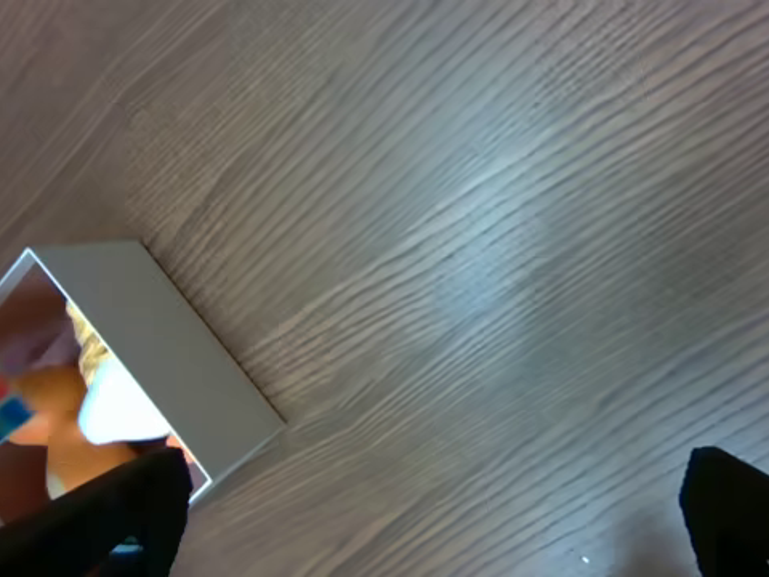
How much more must the gripper move forward for its fingers to be level with the container located at <162, 343>? In millimeters, please. Leave out the unit.
Answer:
244
How far must I translate sideways so my jaws align with the container located at <162, 343>? In millimeters, please.
Answer:
left 190
